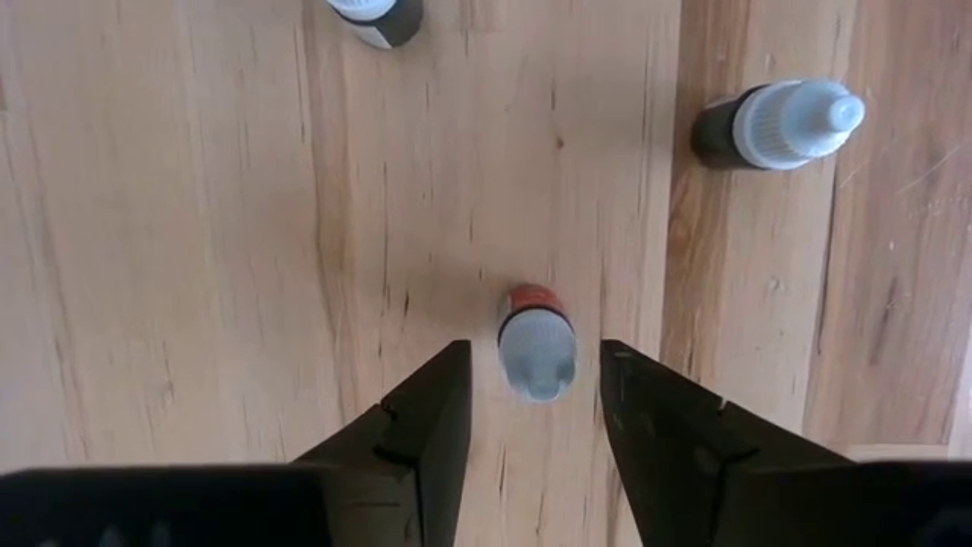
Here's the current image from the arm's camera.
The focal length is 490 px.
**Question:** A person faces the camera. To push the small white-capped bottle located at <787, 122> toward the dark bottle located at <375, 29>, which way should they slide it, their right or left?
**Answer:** Right.

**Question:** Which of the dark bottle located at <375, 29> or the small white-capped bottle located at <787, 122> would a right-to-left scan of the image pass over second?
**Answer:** The dark bottle.

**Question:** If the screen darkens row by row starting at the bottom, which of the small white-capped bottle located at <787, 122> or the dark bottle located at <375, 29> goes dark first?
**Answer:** The small white-capped bottle.

